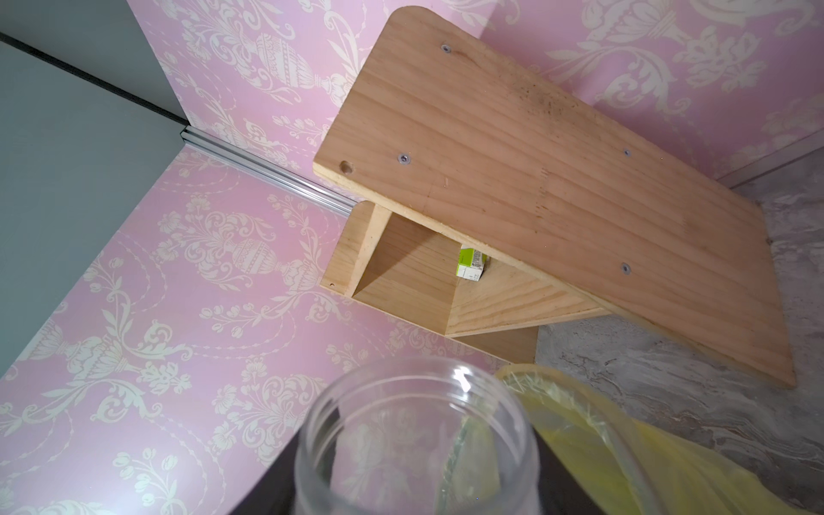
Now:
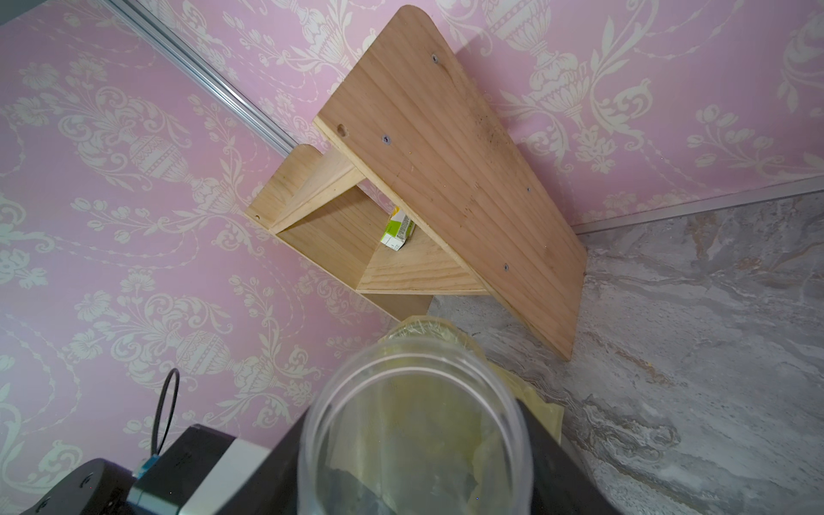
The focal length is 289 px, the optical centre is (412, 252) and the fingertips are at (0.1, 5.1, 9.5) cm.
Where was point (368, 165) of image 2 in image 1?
[386, 196]
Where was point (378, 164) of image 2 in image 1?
[400, 190]
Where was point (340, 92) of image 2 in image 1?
[336, 127]
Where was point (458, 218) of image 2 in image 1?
[528, 223]
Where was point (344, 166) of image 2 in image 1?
[374, 207]
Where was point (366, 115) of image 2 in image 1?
[373, 140]
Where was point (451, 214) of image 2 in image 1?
[517, 221]
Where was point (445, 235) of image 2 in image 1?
[514, 250]
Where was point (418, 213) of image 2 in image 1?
[467, 234]
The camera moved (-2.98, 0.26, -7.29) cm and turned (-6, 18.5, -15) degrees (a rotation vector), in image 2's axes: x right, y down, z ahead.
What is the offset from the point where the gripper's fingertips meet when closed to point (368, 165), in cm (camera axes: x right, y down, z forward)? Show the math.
Same point in image 1: (386, 196)
Lens distortion: small
Corrected for the turn = (386, 196) rotated by (6, -18.5, 15) degrees = (306, 140)
Parallax in x = 306 − 368 = -62 px
Pixels from centre = 306 − 412 = -106 px
Depth = (focal length × move right − pixels from centre × move ahead) / parallax = (289 × (-2.98) − (-106) × (-7.29)) / (-62) = (-861.22 − 772.74) / (-62) = -1633.96 / (-62) = 26.4 cm
Right of the camera ≈ -4.0 cm
Down from the camera ≈ -7.4 cm
From the fingertips = (right, down, depth) − fingertips = (-4.0, -7.4, 26.4) − (0.1, 5.1, 9.5) = (-4.1, -12.5, 16.9) cm
If I closed now, would that point be between the fingertips? no
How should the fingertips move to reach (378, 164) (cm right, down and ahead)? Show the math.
Same point in image 1: (400, 190)
Lens distortion: small
Corrected for the turn = (400, 190) rotated by (6, -18.5, 15) degrees = (324, 139)
Parallax in x = 324 − 378 = -54 px
Pixels from centre = 324 − 412 = -88 px
Depth = (focal length × move right − pixels from centre × move ahead) / parallax = (289 × (-2.98) − (-88) × (-7.29)) / (-54) = (-861.22 − 641.52) / (-54) = -1502.74 / (-54) = 27.8 cm
Right of the camera ≈ -3.2 cm
Down from the camera ≈ -7.9 cm
From the fingertips = (right, down, depth) − fingertips = (-3.2, -7.9, 27.8) − (0.1, 5.1, 9.5) = (-3.3, -13.0, 18.3) cm
If I closed now, would that point be between the fingertips? no
